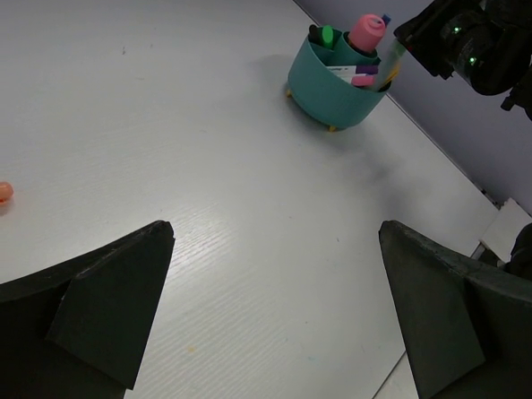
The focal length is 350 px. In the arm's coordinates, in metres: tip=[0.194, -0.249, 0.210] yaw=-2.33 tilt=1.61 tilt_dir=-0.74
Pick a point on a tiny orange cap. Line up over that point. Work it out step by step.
Tiny orange cap: at (6, 190)
Going straight down, the gripper lands at: (182, 354)
Gap right in the image ≈ -0.169 m
Gap up in the image ≈ 0.101 m
Image right, in the arm's axes = (cos(yaw), sin(yaw)) = (cos(-2.33), sin(-2.33)) = (-0.688, -0.725)
Image up, in the arm's axes = (-sin(yaw), cos(yaw)) = (0.725, -0.688)
Move = gap right · image right + gap up · image up = -0.169 · (-0.688, -0.725) + 0.101 · (0.725, -0.688) = (0.189, 0.053) m
New position = tip + move = (0.194, -0.249) + (0.189, 0.053) = (0.383, -0.196) m
Distance to move = √(0.189² + 0.053²) = 0.196 m
Lined up already (within 0.02 m)? 0.196 ≥ 0.02, so no
